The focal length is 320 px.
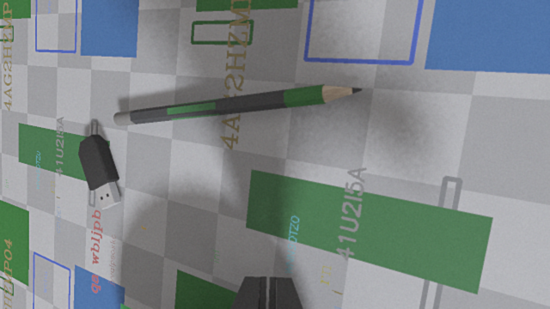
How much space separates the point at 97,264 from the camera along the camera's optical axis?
19.3cm

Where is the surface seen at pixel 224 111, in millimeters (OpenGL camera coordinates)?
(-22, 19, -139)

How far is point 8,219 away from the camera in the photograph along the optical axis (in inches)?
9.17

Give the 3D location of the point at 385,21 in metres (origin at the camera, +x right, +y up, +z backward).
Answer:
(0.039, 0.047, -0.114)

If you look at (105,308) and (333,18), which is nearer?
(333,18)

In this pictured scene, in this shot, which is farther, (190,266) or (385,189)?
(190,266)

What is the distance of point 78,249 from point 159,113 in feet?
0.368

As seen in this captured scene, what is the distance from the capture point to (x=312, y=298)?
0.134m

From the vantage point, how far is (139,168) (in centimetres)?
17.2

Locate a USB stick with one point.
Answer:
(100, 170)

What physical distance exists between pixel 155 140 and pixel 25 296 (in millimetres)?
172

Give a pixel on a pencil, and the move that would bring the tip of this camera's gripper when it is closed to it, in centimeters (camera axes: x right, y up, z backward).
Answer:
(235, 105), offset (-1.4, 7.1, -1.5)

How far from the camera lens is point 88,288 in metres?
0.198

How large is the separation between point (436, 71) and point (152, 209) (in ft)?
0.475

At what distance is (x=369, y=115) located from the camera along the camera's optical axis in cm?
11.9

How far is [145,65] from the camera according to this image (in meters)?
0.165

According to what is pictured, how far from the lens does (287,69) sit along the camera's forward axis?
13.2cm

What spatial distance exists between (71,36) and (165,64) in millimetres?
74

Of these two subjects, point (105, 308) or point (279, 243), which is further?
point (105, 308)
